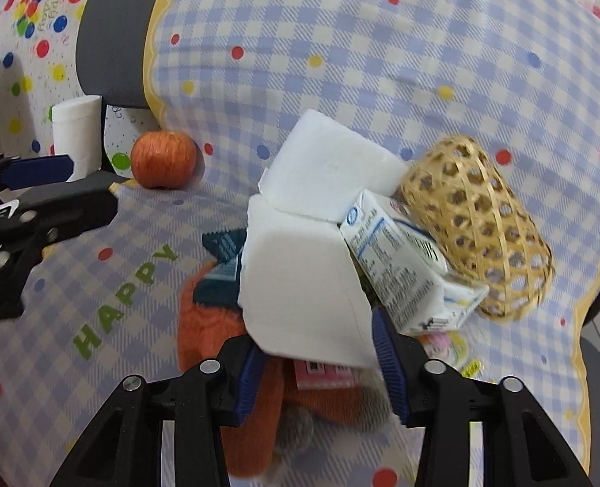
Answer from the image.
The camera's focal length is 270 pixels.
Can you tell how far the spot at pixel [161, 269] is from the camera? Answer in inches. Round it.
~7 in

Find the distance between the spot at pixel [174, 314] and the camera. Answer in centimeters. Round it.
~16 cm

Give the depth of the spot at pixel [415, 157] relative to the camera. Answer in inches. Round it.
~9 in

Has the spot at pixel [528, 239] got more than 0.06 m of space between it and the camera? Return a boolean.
True

